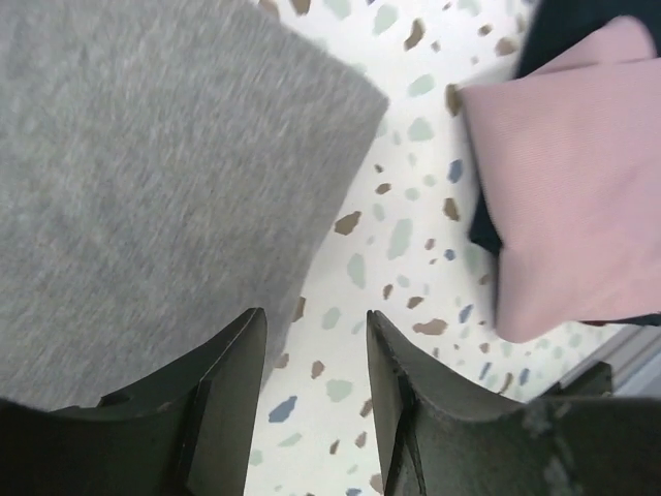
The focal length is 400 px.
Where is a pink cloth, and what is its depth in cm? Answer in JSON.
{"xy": [565, 136], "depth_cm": 24.9}
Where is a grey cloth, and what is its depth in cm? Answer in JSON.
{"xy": [184, 144], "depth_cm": 16.3}
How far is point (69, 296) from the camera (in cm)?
15.8
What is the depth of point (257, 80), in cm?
17.2
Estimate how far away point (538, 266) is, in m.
0.26
